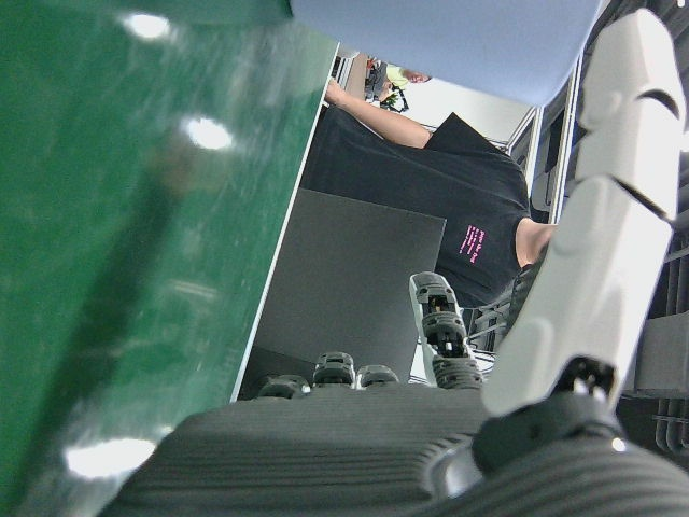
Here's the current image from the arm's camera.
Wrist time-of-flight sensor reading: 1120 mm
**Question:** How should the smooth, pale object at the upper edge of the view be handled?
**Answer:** Grip it gently but securely.

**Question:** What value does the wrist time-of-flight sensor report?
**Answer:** 1120 mm

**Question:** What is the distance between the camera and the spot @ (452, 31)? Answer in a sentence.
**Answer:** The depth is 15.3 centimeters.

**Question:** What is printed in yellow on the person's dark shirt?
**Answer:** The small print on the dark shirt is pink rather than yellow, and it is too small to read clearly.

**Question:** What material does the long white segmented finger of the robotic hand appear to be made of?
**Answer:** The finger's white segments appear to be made of hard plastic.

